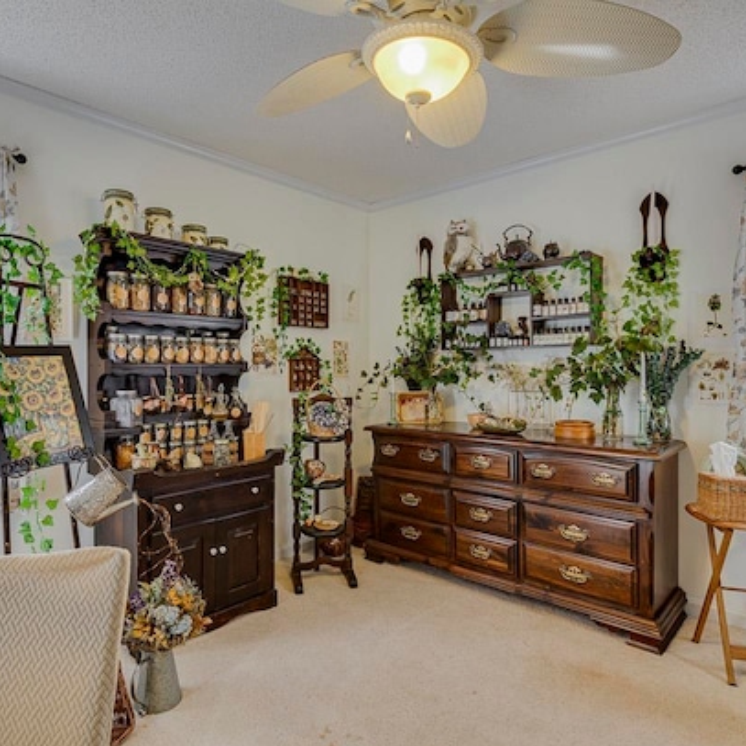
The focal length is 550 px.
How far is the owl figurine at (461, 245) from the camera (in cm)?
378.1
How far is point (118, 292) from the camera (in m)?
2.695
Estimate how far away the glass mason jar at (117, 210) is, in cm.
268.0
